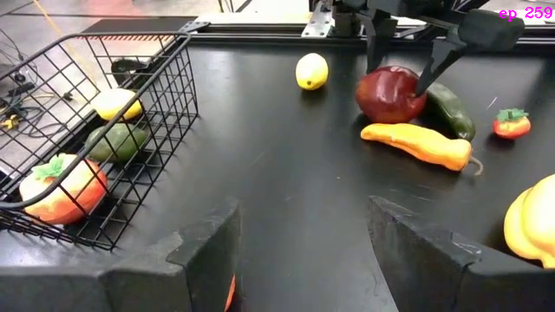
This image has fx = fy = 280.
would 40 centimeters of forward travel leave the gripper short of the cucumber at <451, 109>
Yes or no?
No.
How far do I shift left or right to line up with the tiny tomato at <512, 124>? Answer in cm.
right: 26.0
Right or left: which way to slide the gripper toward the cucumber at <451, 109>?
right
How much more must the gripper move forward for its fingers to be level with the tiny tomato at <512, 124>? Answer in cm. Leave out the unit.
22.3
